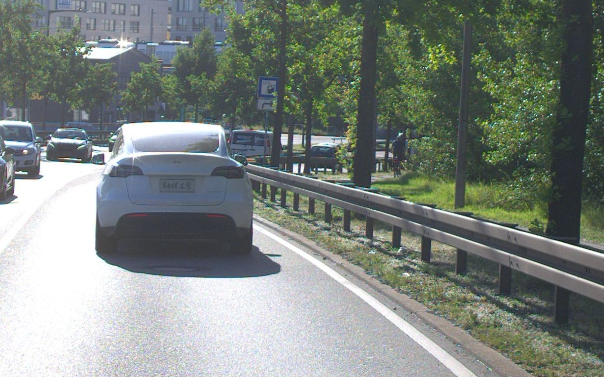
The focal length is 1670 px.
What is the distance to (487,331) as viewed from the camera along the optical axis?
1218 centimetres

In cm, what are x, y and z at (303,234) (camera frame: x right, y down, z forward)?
(2, 66, 2429)

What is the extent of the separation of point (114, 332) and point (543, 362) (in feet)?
11.3

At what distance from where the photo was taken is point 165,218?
18947 mm

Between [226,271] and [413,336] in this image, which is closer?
[413,336]

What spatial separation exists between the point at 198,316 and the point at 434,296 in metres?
2.43

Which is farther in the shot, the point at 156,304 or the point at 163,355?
the point at 156,304

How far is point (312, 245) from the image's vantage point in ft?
72.6

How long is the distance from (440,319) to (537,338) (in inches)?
75.2

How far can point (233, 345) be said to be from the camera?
11.8 meters

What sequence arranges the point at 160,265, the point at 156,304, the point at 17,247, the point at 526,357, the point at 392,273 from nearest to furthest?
the point at 526,357
the point at 156,304
the point at 392,273
the point at 160,265
the point at 17,247

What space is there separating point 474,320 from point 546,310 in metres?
1.36

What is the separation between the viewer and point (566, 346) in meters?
11.5

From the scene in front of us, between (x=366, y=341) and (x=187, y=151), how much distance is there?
294 inches

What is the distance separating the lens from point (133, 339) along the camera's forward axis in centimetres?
1207

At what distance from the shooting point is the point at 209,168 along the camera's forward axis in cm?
1915

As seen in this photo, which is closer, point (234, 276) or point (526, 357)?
point (526, 357)

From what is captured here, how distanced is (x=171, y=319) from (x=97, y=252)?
6993mm

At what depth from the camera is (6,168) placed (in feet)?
114

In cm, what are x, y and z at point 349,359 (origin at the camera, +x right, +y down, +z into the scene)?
(32, 115, 1133)

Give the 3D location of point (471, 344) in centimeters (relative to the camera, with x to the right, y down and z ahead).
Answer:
(119, 109, 1184)

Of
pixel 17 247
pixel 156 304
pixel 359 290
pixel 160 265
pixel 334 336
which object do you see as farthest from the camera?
pixel 17 247

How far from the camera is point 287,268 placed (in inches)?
724
